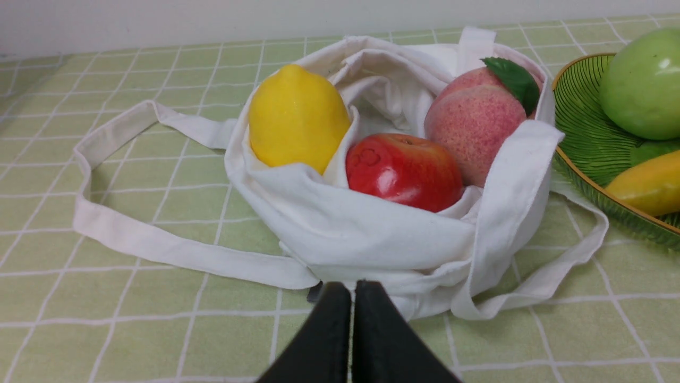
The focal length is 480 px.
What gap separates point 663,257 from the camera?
289 millimetres

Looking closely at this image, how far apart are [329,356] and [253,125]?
0.681 feet

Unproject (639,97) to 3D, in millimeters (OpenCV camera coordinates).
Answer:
(210, -71, 341)

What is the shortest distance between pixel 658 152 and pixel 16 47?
2.109 feet

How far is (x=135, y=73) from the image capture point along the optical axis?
1.634ft

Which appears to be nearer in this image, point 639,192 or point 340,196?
point 340,196

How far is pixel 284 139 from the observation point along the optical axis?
10.24 inches

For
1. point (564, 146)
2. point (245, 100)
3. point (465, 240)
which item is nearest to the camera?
point (465, 240)

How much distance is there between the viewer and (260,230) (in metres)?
0.323

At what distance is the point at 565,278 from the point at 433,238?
10.7 centimetres

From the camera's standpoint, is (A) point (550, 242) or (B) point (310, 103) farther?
(A) point (550, 242)

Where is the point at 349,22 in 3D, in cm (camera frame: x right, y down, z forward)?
(0.8, -19.7, 54.0)

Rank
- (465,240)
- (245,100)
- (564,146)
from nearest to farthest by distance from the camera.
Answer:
(465,240)
(564,146)
(245,100)

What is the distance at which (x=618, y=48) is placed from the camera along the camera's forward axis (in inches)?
18.33

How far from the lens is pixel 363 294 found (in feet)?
0.348

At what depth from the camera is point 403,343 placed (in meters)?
0.086

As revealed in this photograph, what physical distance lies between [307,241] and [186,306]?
97 mm

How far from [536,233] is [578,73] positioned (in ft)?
0.540

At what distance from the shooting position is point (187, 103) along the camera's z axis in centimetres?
44.7

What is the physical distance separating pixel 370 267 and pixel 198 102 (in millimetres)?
287

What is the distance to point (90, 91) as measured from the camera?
1.561 feet

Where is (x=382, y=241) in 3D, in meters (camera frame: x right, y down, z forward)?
(0.019, 0.021, 0.226)

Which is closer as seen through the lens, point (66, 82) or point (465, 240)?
point (465, 240)
